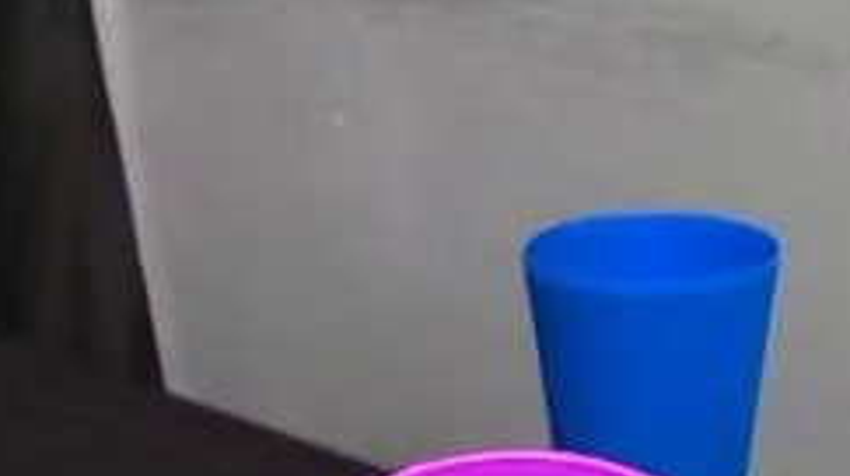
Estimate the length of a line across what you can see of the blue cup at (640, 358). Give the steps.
Physical size ≈ 5.2 cm
Opposite edges: (540, 344), (762, 377)
Size in the image = √((762 - 540)² + (377 - 344)²) = 224 px
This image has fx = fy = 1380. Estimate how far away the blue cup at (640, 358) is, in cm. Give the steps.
Depth = focal length · physical size / size in the image = 1380 · 5.2 / 224 = 32.0 cm
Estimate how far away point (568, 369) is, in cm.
32.9
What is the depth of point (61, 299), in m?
1.079
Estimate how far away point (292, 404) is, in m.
1.104
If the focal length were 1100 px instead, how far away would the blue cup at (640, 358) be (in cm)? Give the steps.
Depth = focal length · physical size / size in the image = 1100 · 5.2 / 224 = 25.5 cm
